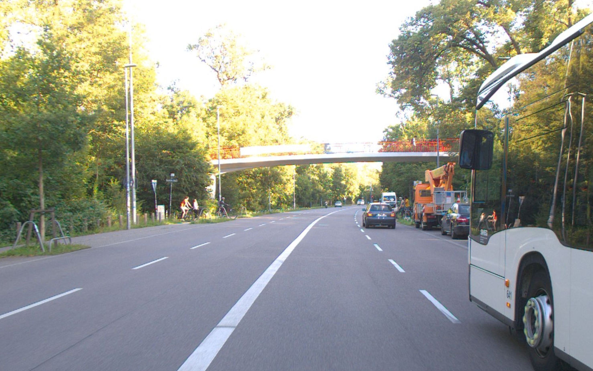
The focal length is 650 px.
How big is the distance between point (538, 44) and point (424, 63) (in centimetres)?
3901

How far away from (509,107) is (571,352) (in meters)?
2.69

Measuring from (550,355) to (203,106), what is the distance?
7434 centimetres

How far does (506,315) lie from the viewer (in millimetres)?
6715

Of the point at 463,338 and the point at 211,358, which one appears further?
the point at 463,338

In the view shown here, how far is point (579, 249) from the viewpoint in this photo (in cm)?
479

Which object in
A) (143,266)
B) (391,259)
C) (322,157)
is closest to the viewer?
(143,266)

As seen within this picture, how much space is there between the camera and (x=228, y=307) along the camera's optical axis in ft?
30.1

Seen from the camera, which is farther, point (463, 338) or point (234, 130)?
point (234, 130)

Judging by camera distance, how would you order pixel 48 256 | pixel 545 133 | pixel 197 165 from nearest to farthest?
pixel 545 133 → pixel 48 256 → pixel 197 165

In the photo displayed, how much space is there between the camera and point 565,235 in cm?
509

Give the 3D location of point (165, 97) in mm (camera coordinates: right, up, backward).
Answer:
(-15309, 9807, -77132)

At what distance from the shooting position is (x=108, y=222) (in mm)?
35734

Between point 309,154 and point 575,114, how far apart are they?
193 ft

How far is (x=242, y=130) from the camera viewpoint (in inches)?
2935

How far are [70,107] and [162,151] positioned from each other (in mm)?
41093

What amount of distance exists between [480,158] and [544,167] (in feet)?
5.69

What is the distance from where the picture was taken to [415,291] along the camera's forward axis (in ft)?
35.6

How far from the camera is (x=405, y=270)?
14283 mm

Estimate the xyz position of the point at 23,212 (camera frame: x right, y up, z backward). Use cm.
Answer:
(-1128, -106, -2747)

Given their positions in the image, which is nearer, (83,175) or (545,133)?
(545,133)

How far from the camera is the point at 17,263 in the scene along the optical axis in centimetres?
1601

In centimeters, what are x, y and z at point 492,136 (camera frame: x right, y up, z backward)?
(226, 54, -733)
